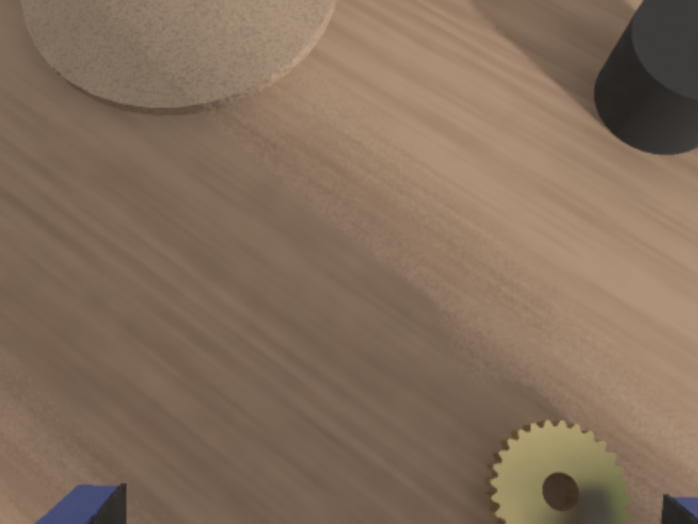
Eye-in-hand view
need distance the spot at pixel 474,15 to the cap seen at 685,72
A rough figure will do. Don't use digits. Six centimetres.
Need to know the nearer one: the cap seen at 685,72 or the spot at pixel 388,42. The cap seen at 685,72.
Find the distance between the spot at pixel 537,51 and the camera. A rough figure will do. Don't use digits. Seventeen centimetres.
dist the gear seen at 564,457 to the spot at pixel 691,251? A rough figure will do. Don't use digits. Six centimetres.
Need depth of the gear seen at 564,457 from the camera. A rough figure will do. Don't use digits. Thirteen centimetres.
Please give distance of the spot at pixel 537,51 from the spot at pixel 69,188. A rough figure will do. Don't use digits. Fourteen centimetres.
